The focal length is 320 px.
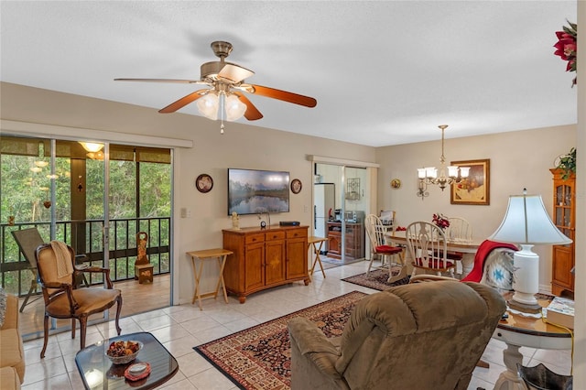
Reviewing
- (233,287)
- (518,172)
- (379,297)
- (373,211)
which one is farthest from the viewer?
(373,211)

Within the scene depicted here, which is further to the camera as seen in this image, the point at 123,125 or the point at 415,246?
the point at 415,246

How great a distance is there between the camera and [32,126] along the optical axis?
3.03 meters

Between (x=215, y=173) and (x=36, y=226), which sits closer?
(x=36, y=226)

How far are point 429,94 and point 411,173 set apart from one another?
129 inches

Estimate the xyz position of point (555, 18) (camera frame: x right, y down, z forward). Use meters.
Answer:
(1.55, -1.04, 1.87)

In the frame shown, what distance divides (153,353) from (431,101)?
352cm

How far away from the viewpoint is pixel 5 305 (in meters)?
2.31

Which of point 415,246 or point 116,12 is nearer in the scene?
point 116,12

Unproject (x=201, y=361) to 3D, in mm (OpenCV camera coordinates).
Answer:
(-779, 1420, 2703)

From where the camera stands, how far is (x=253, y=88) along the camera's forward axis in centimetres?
217

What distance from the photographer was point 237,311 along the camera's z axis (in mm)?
3824

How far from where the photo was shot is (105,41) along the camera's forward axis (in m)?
2.16

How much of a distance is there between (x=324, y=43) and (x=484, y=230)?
15.5ft

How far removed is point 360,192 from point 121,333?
5.02 metres

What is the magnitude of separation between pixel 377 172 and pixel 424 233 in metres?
2.78

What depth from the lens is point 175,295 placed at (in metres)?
4.03

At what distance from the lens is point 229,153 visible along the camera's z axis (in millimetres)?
4527

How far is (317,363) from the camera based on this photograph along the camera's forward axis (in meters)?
1.61

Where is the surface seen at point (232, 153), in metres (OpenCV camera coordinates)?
(-0.88, -0.60, 4.55)

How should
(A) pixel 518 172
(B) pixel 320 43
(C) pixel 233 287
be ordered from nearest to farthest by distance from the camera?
1. (B) pixel 320 43
2. (C) pixel 233 287
3. (A) pixel 518 172

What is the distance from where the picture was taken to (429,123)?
15.0 ft

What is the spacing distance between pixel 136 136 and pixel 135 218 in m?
1.95
